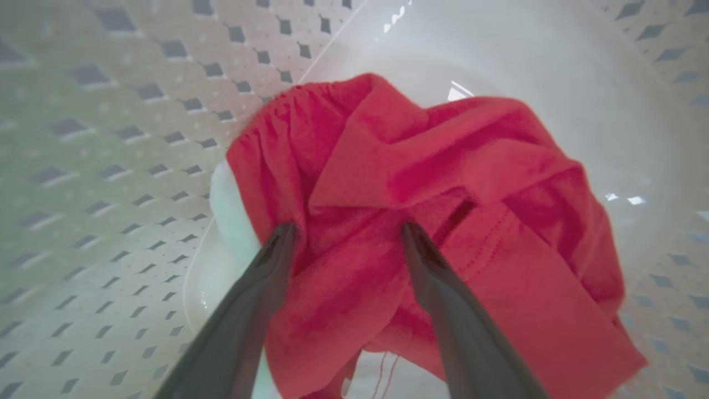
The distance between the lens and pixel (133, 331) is 13.0 centimetres.
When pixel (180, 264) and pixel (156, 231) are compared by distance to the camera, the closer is pixel (156, 231).
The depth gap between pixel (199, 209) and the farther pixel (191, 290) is 2.2 centimetres.
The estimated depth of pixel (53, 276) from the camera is 7.7 centimetres.
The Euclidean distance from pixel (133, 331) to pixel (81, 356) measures 2.4 centimetres.
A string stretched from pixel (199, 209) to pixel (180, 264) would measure 3.4 centimetres.
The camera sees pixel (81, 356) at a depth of 10.7 centimetres.
